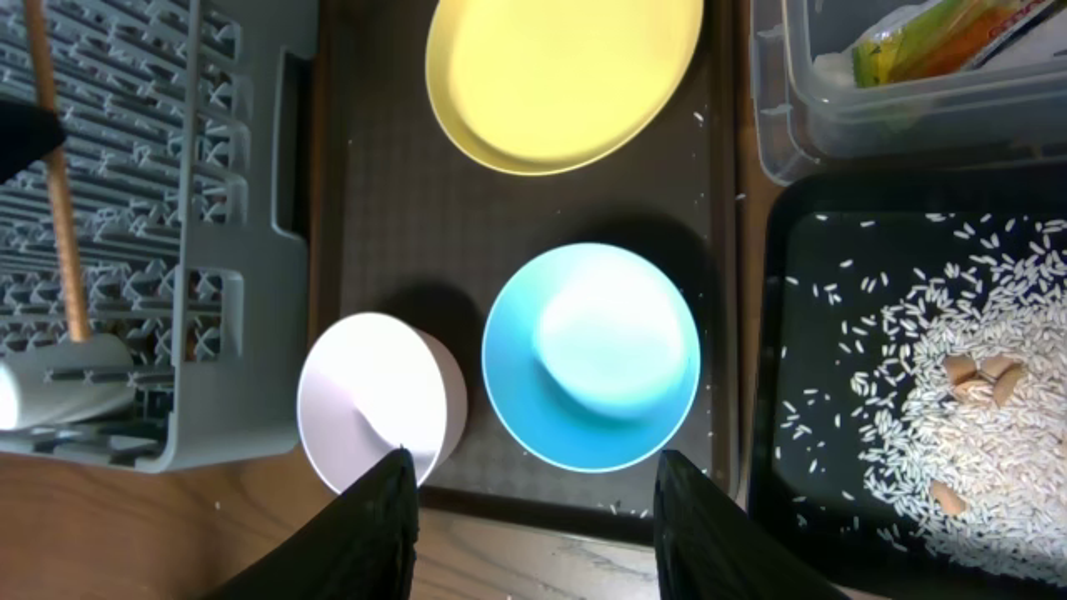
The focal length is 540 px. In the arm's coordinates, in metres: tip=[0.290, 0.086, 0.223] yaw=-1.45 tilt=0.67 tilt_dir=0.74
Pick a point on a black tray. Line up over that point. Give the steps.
Black tray: at (891, 199)
Spot straight below the gripper: (693, 403)
Gap right in the picture: about 0.096 m
Gap up in the picture: about 0.104 m
Picture right, in the arm's axes = (cos(yaw), sin(yaw)) = (cos(-1.45), sin(-1.45)) = (0.121, -0.993)
Picture up, in the arm's axes = (-sin(yaw), cos(yaw)) = (0.993, 0.121)
Move = gap right * picture right + gap up * picture up = 0.096 * (0.121, -0.993) + 0.104 * (0.993, 0.121) = (0.115, -0.083) m
Goal = tip + move = (0.290, 0.086) + (0.115, -0.083) = (0.405, 0.003) m
Length of the move = sqrt(0.115^2 + (-0.083)^2) = 0.142 m
Lined up before moving (within 0.02 m)? 0.142 >= 0.02, so no
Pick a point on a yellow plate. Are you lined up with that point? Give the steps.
Yellow plate: at (554, 72)
Spot straight below the gripper: (693, 403)
Gap right in the picture: about -0.087 m
Gap up in the picture: about 0.208 m
Picture right, in the arm's axes = (cos(yaw), sin(yaw)) = (cos(-1.45), sin(-1.45)) = (0.121, -0.993)
Picture up, in the arm's axes = (-sin(yaw), cos(yaw)) = (0.993, 0.121)
Move = gap right * picture right + gap up * picture up = -0.087 * (0.121, -0.993) + 0.208 * (0.993, 0.121) = (0.196, 0.112) m
Goal = tip + move = (0.290, 0.086) + (0.196, 0.112) = (0.486, 0.198) m
Length of the move = sqrt(0.196^2 + 0.112^2) = 0.226 m
Lined up (within 0.02 m)? 0.226 >= 0.02, so no
